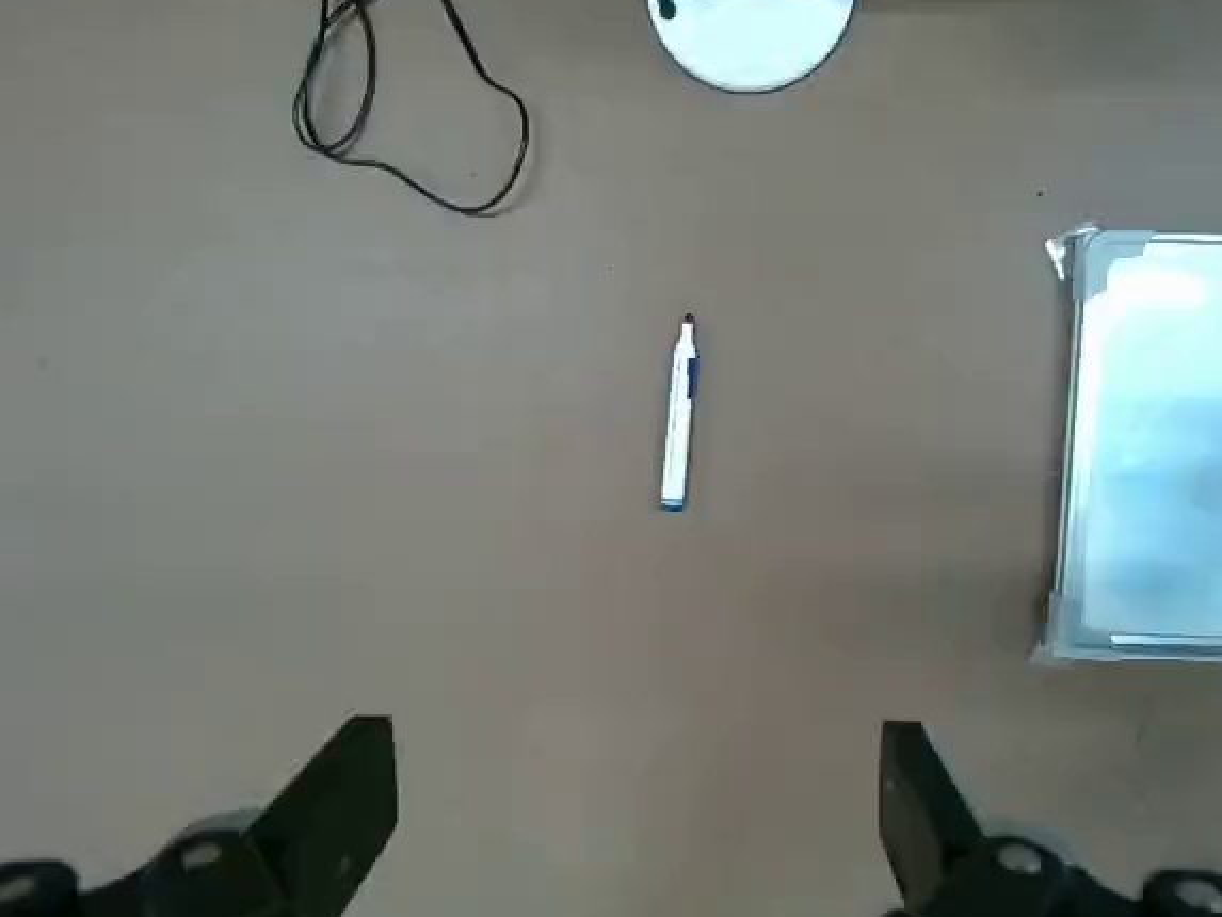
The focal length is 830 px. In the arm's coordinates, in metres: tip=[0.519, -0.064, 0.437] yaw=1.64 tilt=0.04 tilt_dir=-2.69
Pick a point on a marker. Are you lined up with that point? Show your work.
Marker: at (685, 355)
Spot straight below the gripper: (694, 480)
Error right in the image ≈ -0.006 m
Error up in the image ≈ 0.088 m
Image right, in the arm's axes = (cos(yaw), sin(yaw)) = (cos(1.64), sin(1.64)) = (-0.069, 0.998)
Image up, in the arm's axes = (-sin(yaw), cos(yaw)) = (-0.998, -0.069)
Move = error right × image right + error up × image up = -0.006 × (-0.069, 0.998) + 0.088 × (-0.998, -0.069) = (-0.087, -0.012) m
Goal = tip + move = (0.519, -0.064) + (-0.087, -0.012) = (0.432, -0.076) m
Distance to move = √((-0.087)² + (-0.012)²) = 0.088 m
Lined up (within 0.02 m)? 0.088 ≥ 0.02, so no
